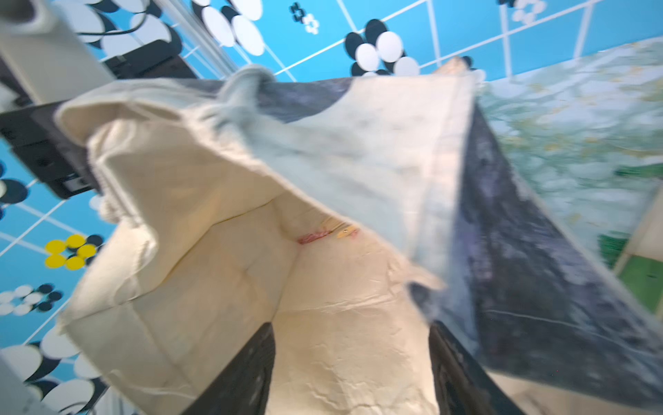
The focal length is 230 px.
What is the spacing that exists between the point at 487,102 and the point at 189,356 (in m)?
0.523

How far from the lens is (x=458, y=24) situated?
393 millimetres

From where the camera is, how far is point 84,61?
16.0 centimetres

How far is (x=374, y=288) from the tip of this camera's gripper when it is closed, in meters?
0.219

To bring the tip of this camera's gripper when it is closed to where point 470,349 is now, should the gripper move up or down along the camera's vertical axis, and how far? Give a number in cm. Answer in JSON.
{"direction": "down", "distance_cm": 2.7}

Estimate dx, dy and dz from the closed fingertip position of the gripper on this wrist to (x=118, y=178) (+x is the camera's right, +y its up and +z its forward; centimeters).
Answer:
(-12.7, 6.4, 3.5)

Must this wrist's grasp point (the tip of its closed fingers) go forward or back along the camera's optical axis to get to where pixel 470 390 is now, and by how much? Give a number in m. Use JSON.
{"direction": "back", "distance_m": 0.031}

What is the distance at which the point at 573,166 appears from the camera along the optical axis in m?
0.269

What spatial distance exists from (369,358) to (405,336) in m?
0.045

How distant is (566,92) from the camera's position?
1.092 feet

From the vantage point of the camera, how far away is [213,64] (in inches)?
26.10

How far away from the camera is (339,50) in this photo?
51.4cm

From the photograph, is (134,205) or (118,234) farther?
(118,234)

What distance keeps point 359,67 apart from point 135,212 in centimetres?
50.7

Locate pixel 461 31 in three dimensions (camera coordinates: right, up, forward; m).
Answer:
(0.205, 0.276, 0.399)

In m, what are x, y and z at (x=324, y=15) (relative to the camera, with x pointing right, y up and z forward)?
(-0.036, 0.357, 0.472)

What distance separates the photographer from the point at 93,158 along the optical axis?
123 millimetres

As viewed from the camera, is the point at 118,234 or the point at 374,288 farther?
the point at 374,288

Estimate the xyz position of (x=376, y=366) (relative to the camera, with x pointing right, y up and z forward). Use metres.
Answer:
(0.035, -0.159, 0.242)

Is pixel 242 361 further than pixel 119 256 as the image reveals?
No

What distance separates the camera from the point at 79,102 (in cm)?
11.5

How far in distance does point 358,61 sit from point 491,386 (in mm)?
565

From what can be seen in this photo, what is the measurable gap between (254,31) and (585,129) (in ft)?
2.177

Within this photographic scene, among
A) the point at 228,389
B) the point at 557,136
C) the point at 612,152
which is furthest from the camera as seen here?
the point at 557,136

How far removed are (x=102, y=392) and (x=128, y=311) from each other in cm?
66.0

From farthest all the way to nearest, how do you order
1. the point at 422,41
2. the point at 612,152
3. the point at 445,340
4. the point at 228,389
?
the point at 422,41 → the point at 612,152 → the point at 445,340 → the point at 228,389

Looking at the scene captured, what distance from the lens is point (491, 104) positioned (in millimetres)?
396
